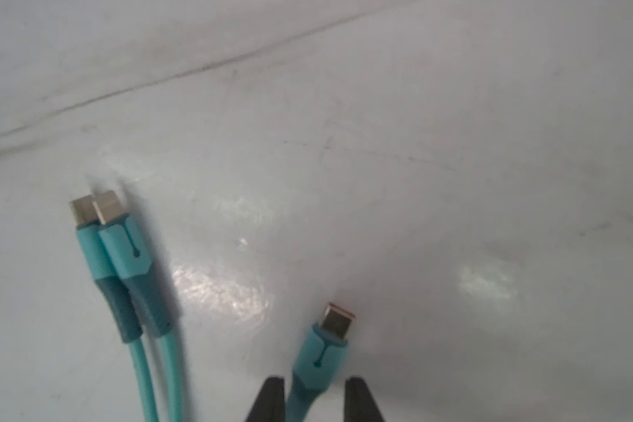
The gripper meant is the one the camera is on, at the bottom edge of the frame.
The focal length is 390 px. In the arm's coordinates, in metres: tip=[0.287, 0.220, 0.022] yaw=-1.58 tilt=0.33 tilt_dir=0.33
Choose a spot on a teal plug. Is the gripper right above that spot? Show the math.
Teal plug: at (323, 350)
Spot straight below the gripper: (320, 381)
Error right in the image ≈ 0.001 m
Error up in the image ≈ 0.009 m
Image right, in the arm's axes = (cos(yaw), sin(yaw)) = (cos(-1.58), sin(-1.58)) = (-0.009, -1.000)
Image up, in the arm's axes = (-sin(yaw), cos(yaw)) = (1.000, -0.009)
Move = error right · image right + error up · image up = 0.001 · (-0.009, -1.000) + 0.009 · (1.000, -0.009) = (0.009, -0.001) m
Target = tip + move = (0.287, 0.220) + (0.009, -0.001) = (0.296, 0.219) m
Distance to move = √(0.009² + (-0.001)²) = 0.009 m
Lined up (within 0.02 m)? 0.009 < 0.02, so yes
